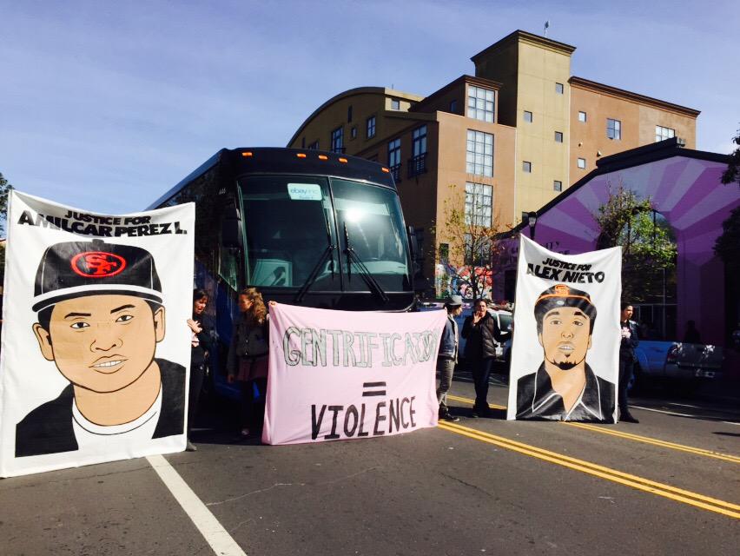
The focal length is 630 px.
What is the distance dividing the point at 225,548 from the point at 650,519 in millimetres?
3282

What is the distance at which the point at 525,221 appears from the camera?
2811 centimetres

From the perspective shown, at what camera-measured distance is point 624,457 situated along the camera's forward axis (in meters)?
7.12

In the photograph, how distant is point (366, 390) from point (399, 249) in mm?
2505

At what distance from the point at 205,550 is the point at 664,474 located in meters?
4.65

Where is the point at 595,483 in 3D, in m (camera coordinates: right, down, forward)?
(2.14, 1.95, 5.96)

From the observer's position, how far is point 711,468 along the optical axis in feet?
22.1

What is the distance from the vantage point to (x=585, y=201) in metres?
27.1

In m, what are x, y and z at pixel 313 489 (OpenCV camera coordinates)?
(-0.50, 1.88, 5.56)

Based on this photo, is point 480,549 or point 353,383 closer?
point 480,549

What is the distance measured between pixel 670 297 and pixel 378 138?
24839 millimetres

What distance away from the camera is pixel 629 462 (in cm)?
686

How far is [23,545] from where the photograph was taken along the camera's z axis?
4.28 metres

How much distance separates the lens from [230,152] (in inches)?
363

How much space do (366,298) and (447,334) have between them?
157 cm

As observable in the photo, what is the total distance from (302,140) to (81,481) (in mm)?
53481

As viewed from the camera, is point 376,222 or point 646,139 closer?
point 376,222

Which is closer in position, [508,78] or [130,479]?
[130,479]

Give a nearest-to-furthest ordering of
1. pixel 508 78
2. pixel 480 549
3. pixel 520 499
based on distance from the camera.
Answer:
pixel 480 549 < pixel 520 499 < pixel 508 78

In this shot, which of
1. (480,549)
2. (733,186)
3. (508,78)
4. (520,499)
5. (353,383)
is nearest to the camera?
(480,549)

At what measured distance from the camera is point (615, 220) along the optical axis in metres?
21.1

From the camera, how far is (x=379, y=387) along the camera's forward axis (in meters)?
7.85

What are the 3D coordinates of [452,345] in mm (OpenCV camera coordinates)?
(1257, 1020, 9492)
